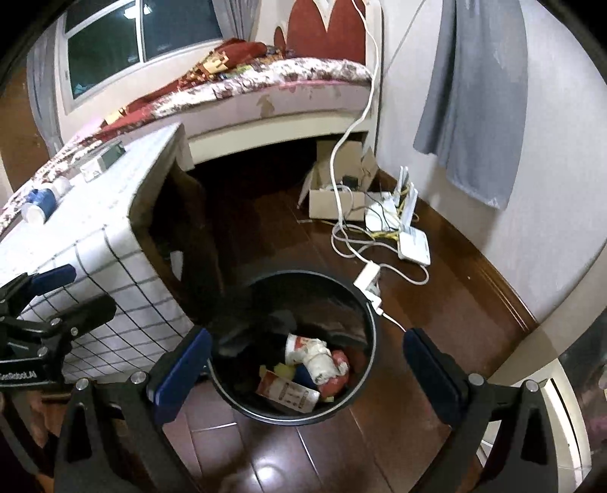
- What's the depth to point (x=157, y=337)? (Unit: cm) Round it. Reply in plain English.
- Point (x=157, y=337) sits 28 cm from the camera.
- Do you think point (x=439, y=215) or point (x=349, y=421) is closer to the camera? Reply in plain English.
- Of point (x=439, y=215) and point (x=349, y=421), the shallower in depth is point (x=349, y=421).
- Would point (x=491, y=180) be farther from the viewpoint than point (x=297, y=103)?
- no
